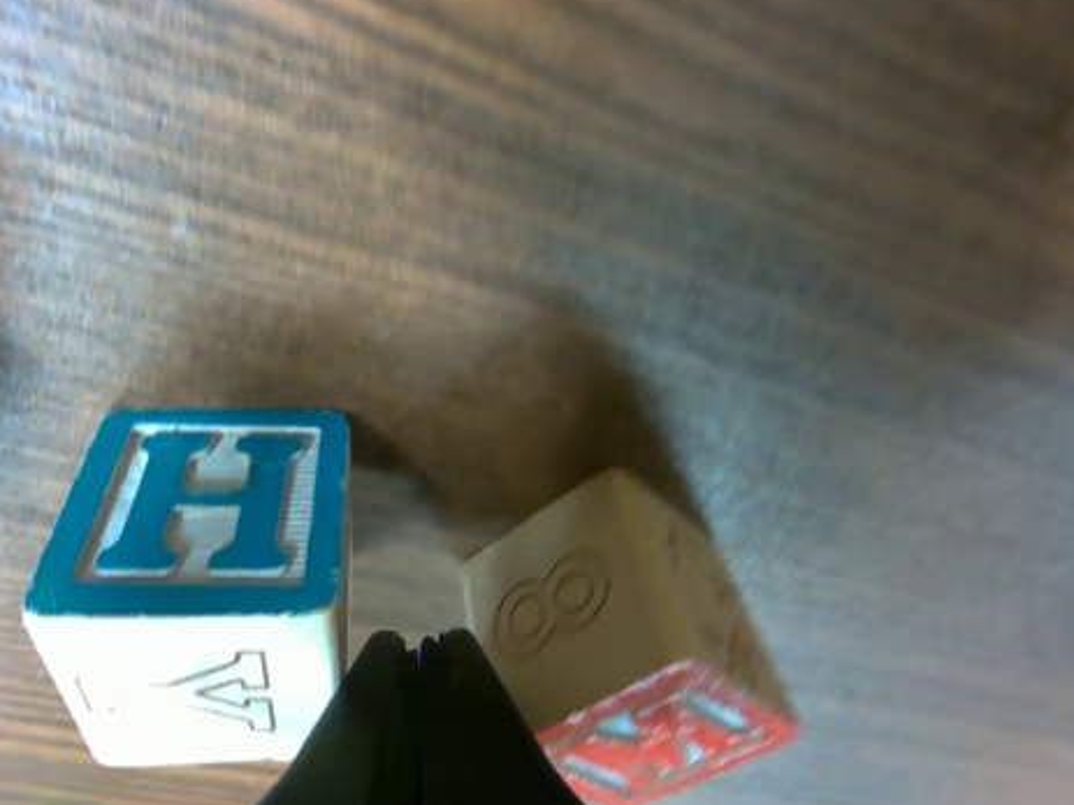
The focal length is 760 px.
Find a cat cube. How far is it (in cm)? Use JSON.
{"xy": [608, 622], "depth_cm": 9.1}
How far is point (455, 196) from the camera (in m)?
0.078
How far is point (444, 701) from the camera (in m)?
0.073
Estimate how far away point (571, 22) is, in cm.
6.8
